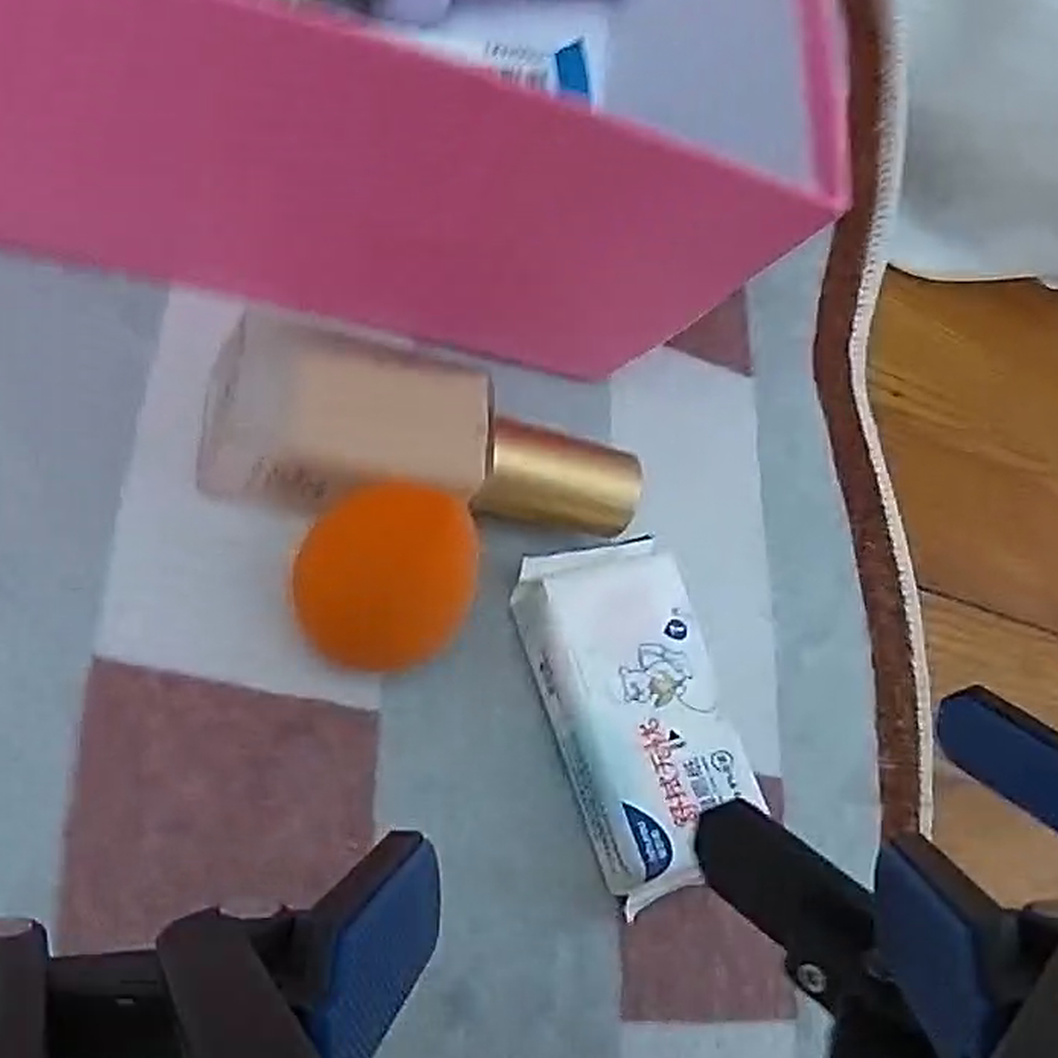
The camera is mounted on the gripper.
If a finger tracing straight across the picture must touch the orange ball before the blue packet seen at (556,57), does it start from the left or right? Left
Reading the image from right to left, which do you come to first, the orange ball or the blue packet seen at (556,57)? The blue packet
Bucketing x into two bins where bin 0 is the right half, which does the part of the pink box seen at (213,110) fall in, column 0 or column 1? Column 1
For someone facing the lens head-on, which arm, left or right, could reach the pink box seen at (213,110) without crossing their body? Right
